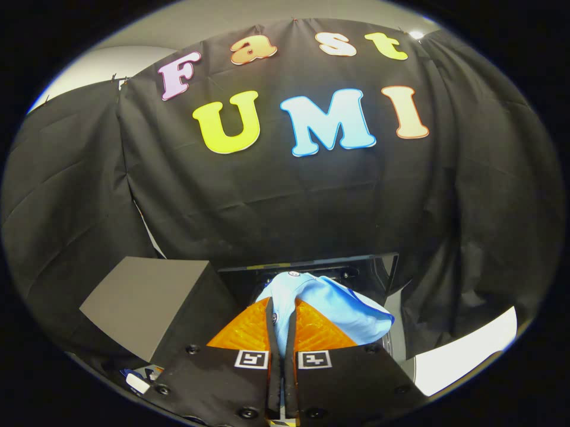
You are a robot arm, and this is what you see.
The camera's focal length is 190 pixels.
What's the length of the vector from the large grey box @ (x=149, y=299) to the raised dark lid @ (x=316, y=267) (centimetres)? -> Just about 36.7 cm.
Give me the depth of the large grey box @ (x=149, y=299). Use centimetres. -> It's about 30.4 cm away.
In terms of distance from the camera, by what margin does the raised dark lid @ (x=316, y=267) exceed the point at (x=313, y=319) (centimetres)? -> Looks like 25.0 cm.
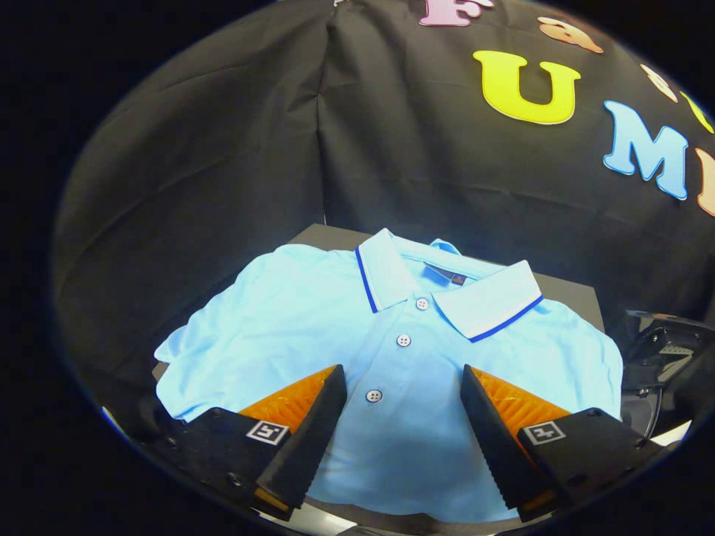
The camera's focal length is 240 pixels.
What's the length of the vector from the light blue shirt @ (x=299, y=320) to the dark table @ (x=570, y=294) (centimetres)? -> Just about 28.4 cm.
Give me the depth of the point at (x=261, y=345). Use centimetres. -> It's about 17.3 cm away.
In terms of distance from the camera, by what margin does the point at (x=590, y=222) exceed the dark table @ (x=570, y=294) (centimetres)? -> Looks like 27.4 cm.
